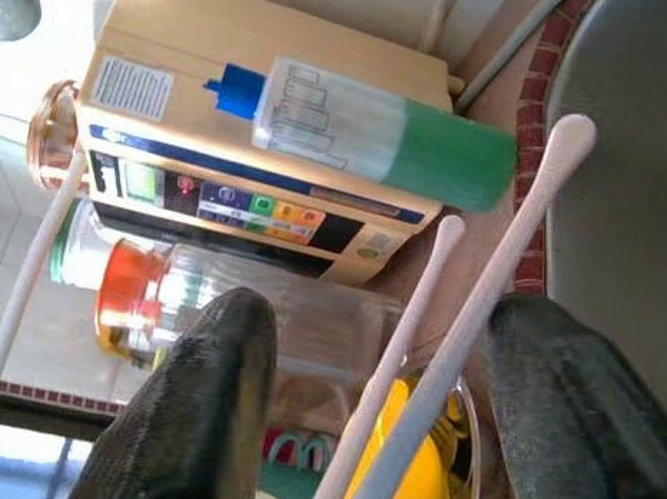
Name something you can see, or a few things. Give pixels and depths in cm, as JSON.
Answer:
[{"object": "green-liquid bottle", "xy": [375, 125], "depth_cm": 35.8}]

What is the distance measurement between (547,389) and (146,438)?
0.161 feet

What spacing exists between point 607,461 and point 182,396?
47mm

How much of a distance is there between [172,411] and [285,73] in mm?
313

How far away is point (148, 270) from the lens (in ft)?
1.448

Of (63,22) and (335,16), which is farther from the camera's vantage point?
(63,22)

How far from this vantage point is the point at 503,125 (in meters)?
0.408

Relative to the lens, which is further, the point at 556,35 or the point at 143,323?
the point at 143,323

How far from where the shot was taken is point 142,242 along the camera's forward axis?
56.1 cm

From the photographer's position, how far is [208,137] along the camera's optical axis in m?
0.391

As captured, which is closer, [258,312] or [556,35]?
[258,312]

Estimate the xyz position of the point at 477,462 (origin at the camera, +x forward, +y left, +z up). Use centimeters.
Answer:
(28.5, -7.3, -10.8)

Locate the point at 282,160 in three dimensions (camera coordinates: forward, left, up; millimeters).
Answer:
(397, 35, 61)

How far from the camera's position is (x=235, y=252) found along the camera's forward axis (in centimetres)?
54.2

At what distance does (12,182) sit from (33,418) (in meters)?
0.378

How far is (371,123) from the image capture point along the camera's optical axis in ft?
1.172

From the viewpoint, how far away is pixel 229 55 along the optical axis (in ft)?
1.377

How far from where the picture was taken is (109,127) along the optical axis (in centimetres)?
39.3
